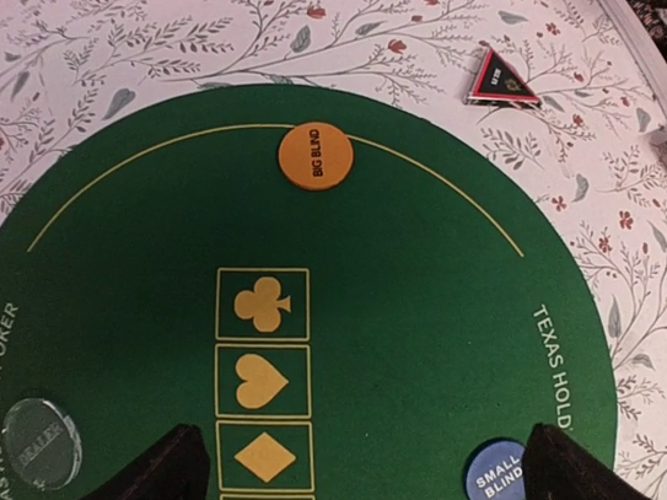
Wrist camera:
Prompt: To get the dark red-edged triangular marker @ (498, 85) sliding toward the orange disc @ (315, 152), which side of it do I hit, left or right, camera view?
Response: right

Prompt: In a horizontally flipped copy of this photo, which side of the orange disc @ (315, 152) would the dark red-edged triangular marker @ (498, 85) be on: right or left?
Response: left

